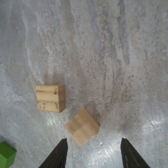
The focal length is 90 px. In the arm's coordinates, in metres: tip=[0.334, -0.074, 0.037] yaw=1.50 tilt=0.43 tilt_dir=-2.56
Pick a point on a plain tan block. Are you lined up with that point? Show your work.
Plain tan block: at (82, 126)
Going straight down, the gripper lands at: (94, 138)
Offset right in the image ≈ -0.014 m
Offset up in the image ≈ 0.012 m
Image right, in the arm's axes = (cos(yaw), sin(yaw)) = (cos(1.50), sin(1.50)) = (0.071, 0.997)
Image up, in the arm's axes = (-sin(yaw), cos(yaw)) = (-0.997, 0.071)
Move = offset right * image right + offset up * image up = -0.014 * (0.071, 0.997) + 0.012 * (-0.997, 0.071) = (-0.013, -0.013) m
Target = tip + move = (0.334, -0.074) + (-0.013, -0.013) = (0.321, -0.087) m
Distance to move = sqrt((-0.013)^2 + (-0.013)^2) = 0.018 m
Lined up (within 0.02 m)? 0.018 < 0.02, so yes
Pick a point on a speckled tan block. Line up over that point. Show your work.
Speckled tan block: at (50, 98)
Going straight down, the gripper lands at: (94, 138)
Offset right in the image ≈ -0.052 m
Offset up in the image ≈ 0.040 m
Image right, in the arm's axes = (cos(yaw), sin(yaw)) = (cos(1.50), sin(1.50)) = (0.071, 0.997)
Image up, in the arm's axes = (-sin(yaw), cos(yaw)) = (-0.997, 0.071)
Move = offset right * image right + offset up * image up = -0.052 * (0.071, 0.997) + 0.040 * (-0.997, 0.071) = (-0.044, -0.049) m
Target = tip + move = (0.334, -0.074) + (-0.044, -0.049) = (0.290, -0.123) m
Distance to move = sqrt((-0.044)^2 + (-0.049)^2) = 0.066 m
Lined up already (within 0.02 m)? 0.066 >= 0.02, so no
